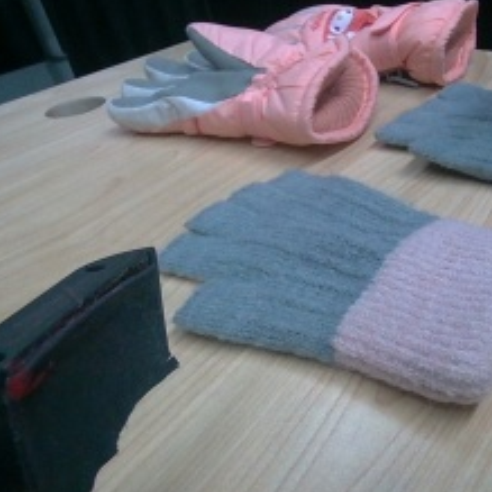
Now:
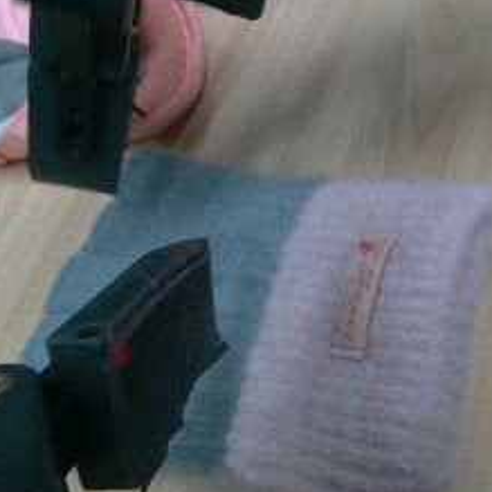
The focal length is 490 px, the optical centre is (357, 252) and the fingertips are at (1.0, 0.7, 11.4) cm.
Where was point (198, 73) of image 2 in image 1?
[363, 123]
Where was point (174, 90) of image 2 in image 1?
[341, 126]
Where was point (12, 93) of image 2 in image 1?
[230, 88]
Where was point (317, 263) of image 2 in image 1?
[422, 257]
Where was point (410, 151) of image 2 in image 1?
out of view
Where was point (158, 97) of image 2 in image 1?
[329, 125]
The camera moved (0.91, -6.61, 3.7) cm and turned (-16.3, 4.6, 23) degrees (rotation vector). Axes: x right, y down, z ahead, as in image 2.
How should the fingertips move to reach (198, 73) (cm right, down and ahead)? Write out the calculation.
Same point in image 1: (363, 123)
Lens distortion: small
Without the rotation = (363, 123) rotated by (16.3, -4.6, -23) degrees = (235, -23)
Disparity in y = -23 - 73 = -96 px
Pixels from centre = -23 - 252 = -275 px
Depth = (focal length * move down - pixels from centre * move ahead) / disparity = (490 * (-6.61) - (-275) * 3.7) / (-96) = (-3238.9 - (-1017.5)) / (-96) = -2221.4 / (-96) = 23.1 cm
Right of the camera = (x - centre x) * depth / focal length = (198 - 357) * 23.1 / 490 = -7.5 cm
Down from the camera = (y - centre y) * depth / focal length = (73 - 252) * 23.1 / 490 = -8.4 cm
Offset = (right, down, depth) - fingertips = (-7.5, -8.4, 23.1) - (1.0, 0.7, 11.4) = (-8.5, -9.1, 11.7) cm
If I closed now, would that point be between the fingertips? no
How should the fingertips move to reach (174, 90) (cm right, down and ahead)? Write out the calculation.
Same point in image 1: (341, 126)
Lens distortion: small
Without the rotation = (341, 126) rotated by (16.3, -4.6, -23) degrees = (213, -9)
Disparity in y = -9 - 90 = -99 px
Pixels from centre = -9 - 252 = -261 px
Depth = (focal length * move down - pixels from centre * move ahead) / disparity = (490 * (-6.61) - (-261) * 3.7) / (-99) = (-3238.9 - (-965.7)) / (-99) = -2273.2 / (-99) = 23.0 cm
Right of the camera = (x - centre x) * depth / focal length = (174 - 357) * 23.0 / 490 = -8.6 cm
Down from the camera = (y - centre y) * depth / focal length = (90 - 252) * 23.0 / 490 = -7.6 cm
Offset = (right, down, depth) - fingertips = (-8.6, -7.6, 23.0) - (1.0, 0.7, 11.4) = (-9.6, -8.3, 11.6) cm
If I closed now, would that point be between the fingertips? no
